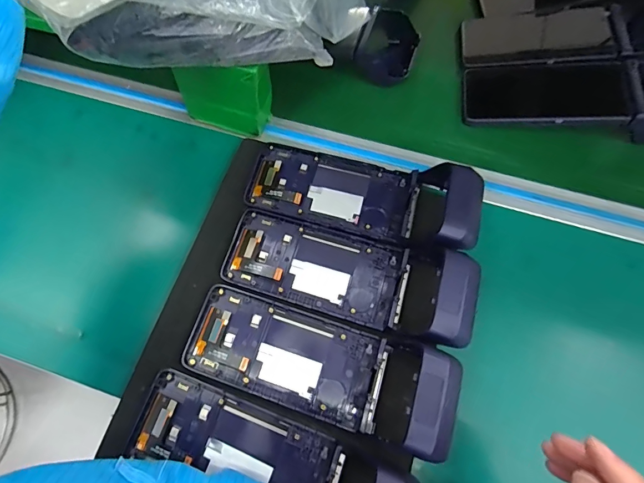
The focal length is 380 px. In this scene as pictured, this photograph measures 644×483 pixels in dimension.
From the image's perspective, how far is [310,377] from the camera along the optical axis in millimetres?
334

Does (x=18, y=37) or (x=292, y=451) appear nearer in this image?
(x=18, y=37)

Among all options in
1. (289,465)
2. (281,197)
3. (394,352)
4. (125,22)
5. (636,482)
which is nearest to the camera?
(636,482)

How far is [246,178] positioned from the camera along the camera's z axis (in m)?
0.403

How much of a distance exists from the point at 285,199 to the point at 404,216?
4.71 inches

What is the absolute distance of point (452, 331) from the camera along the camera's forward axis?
31.7cm

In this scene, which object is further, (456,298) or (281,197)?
(281,197)

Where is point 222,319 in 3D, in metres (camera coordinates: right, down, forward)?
(-0.092, 0.071, 0.345)

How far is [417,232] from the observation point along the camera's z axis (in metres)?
0.401

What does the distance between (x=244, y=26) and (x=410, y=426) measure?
0.332 meters

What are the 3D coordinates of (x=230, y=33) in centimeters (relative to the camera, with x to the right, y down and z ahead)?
(-7.4, -16.8, 30.4)

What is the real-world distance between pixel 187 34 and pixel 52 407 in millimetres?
1092

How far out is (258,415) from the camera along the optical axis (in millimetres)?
320

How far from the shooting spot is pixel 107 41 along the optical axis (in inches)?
10.86

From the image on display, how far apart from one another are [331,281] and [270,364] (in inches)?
3.71

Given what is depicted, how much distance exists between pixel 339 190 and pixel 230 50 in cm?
16.9

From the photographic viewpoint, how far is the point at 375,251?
1.244ft

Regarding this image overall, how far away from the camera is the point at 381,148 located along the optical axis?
18.45 inches

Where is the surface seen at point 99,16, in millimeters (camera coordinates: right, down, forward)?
(-164, -165, 266)

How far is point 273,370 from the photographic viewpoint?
1.096 feet

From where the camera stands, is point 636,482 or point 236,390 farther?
point 236,390

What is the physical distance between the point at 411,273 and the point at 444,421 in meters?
0.134

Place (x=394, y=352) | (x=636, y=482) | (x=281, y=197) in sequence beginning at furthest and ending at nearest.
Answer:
1. (x=281, y=197)
2. (x=394, y=352)
3. (x=636, y=482)
